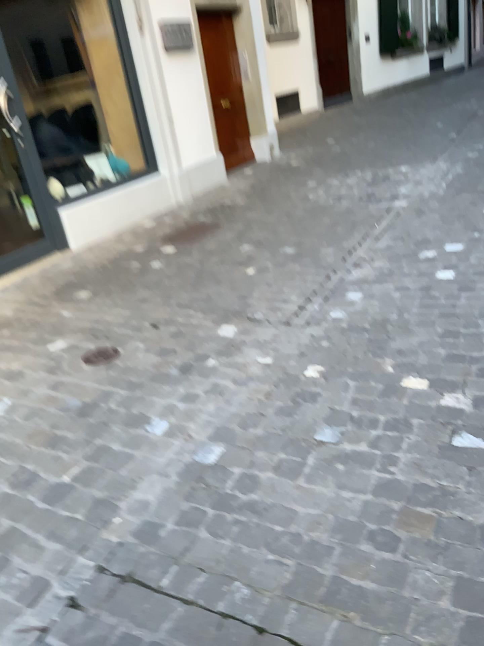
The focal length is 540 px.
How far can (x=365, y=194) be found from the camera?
15.6 ft

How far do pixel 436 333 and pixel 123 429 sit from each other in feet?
4.66

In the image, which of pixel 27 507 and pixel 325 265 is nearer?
pixel 27 507

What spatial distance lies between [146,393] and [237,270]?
55.4 inches

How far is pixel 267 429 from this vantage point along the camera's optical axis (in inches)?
80.0

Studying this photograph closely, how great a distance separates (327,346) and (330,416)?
0.55 metres

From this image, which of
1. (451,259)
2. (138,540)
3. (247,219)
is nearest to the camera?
(138,540)

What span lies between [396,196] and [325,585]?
3724 mm

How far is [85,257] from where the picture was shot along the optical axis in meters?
4.31

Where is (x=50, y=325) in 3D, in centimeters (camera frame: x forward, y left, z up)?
(321, 113, -6)

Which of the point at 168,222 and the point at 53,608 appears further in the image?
the point at 168,222

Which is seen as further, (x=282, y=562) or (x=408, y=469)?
(x=408, y=469)

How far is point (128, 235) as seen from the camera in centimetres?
469

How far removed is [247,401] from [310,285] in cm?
117

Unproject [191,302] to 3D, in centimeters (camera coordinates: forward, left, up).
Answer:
(321, 29, 8)

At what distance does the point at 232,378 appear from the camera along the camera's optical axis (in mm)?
2406

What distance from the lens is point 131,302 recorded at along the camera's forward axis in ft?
11.0

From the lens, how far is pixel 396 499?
1.60 metres

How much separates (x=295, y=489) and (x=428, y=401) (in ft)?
2.07

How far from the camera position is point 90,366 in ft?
8.78

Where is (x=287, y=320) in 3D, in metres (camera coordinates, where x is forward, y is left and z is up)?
(2.83, -0.24, -0.02)

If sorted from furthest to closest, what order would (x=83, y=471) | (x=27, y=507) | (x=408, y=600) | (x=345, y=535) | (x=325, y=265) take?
(x=325, y=265) > (x=83, y=471) > (x=27, y=507) > (x=345, y=535) > (x=408, y=600)

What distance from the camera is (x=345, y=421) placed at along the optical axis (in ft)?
6.51
